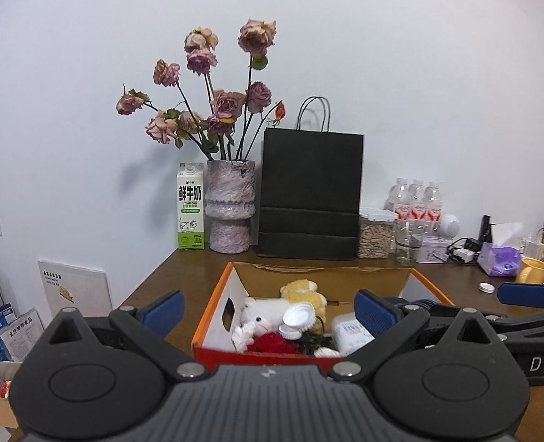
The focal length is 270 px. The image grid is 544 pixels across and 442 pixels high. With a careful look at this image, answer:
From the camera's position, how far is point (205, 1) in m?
0.635

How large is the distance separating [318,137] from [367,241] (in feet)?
0.985

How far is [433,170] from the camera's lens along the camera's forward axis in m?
0.737

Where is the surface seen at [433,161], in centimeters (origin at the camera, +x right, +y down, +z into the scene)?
(51.9, -19.3, 73.1)

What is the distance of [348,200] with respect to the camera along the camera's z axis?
650 mm

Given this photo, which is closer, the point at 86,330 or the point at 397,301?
the point at 86,330

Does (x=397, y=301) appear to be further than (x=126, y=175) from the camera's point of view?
No

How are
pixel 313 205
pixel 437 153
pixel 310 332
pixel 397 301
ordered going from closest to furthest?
pixel 310 332, pixel 397 301, pixel 313 205, pixel 437 153

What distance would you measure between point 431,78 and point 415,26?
20.3 centimetres

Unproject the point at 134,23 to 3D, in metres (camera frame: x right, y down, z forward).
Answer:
(-0.478, -0.694, 0.648)

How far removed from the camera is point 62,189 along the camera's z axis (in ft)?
2.564

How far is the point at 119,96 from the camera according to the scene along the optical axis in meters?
0.713

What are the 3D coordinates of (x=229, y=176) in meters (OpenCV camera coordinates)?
(-0.103, -0.108, 0.638)

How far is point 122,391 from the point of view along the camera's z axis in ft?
0.143

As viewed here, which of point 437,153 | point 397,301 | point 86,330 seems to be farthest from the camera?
point 437,153

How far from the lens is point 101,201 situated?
2.586 ft

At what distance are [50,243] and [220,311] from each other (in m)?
1.004

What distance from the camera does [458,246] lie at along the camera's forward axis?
2.465ft

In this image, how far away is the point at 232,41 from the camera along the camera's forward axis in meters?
0.673

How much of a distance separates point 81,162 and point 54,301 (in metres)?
0.672

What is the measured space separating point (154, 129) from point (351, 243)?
1.802ft

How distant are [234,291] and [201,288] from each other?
132 millimetres

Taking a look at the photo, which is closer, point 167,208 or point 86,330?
point 86,330
